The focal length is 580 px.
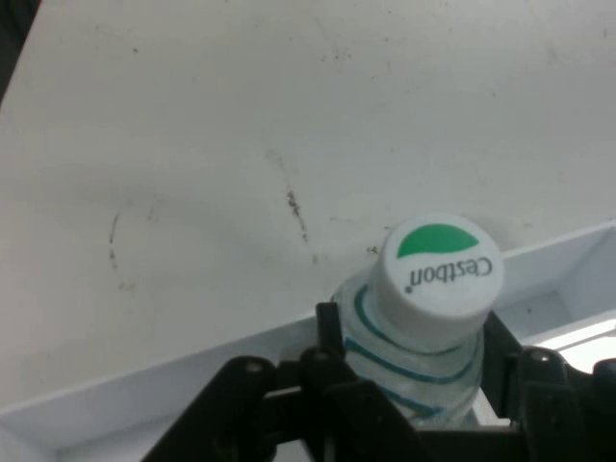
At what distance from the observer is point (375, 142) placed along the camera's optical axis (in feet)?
1.320

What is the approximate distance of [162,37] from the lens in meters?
0.452

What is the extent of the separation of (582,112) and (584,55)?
58mm

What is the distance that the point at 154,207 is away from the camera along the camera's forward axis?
376mm

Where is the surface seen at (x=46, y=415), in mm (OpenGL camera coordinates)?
(-110, -78, -247)

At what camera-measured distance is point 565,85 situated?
42.9 cm

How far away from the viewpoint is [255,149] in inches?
15.72

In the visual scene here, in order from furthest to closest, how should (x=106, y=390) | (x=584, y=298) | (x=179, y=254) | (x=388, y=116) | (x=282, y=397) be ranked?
(x=388, y=116) > (x=179, y=254) > (x=584, y=298) > (x=106, y=390) > (x=282, y=397)

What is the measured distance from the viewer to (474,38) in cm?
45.3

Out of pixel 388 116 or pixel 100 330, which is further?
pixel 388 116

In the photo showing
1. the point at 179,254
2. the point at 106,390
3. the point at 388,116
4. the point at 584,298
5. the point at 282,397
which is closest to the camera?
the point at 282,397

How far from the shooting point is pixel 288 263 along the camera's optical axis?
1.171ft

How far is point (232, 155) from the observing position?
0.397 m

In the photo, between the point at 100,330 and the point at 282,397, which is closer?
the point at 282,397

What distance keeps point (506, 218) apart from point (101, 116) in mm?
284

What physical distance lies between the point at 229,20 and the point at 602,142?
29.0 cm

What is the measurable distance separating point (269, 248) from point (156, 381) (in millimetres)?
129

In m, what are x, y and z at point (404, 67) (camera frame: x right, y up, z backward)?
(0.072, 0.122, -0.437)

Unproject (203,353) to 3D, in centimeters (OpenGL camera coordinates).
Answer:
(-4.3, -5.1, -24.2)

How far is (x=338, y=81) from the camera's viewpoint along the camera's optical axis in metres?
0.430

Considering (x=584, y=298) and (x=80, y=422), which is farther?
(x=584, y=298)

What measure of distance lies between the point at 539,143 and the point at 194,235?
0.241m

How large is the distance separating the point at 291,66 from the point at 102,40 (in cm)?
14.7
